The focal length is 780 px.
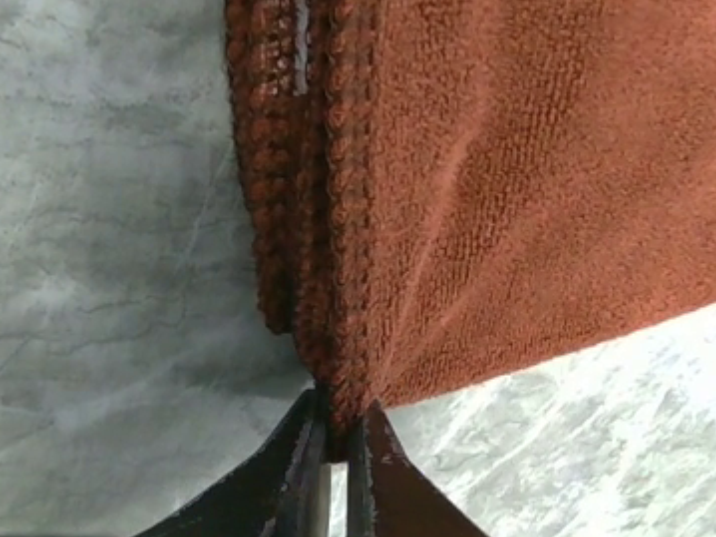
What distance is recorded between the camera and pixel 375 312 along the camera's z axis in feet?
0.445

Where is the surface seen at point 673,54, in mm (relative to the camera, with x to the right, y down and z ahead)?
(57, -39, 142)

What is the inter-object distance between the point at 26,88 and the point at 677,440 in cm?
21.8

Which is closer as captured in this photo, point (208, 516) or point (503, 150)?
point (208, 516)

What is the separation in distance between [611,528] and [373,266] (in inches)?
6.82

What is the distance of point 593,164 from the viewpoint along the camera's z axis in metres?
0.147

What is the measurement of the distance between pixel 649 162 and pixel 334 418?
0.080 metres

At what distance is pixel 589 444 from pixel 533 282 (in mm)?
83

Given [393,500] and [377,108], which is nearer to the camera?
[393,500]

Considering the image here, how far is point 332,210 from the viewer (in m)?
0.120

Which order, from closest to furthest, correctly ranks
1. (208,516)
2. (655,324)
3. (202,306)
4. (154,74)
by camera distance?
(208,516) → (154,74) → (202,306) → (655,324)

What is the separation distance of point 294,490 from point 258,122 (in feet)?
0.169

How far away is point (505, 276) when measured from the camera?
152mm

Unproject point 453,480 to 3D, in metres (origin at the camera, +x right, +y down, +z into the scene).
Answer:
(0.024, 0.054, 0.194)

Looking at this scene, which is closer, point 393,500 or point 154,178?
point 393,500

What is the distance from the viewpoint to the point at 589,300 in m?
0.171

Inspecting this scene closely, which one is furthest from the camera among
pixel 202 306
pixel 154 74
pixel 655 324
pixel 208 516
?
pixel 655 324

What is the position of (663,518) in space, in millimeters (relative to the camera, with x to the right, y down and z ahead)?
(110, 90, 272)

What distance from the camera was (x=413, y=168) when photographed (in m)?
0.127

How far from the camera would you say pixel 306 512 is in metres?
0.099

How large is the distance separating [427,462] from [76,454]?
84mm

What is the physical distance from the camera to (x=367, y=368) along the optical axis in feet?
0.452

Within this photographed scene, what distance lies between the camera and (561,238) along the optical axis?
0.506 feet
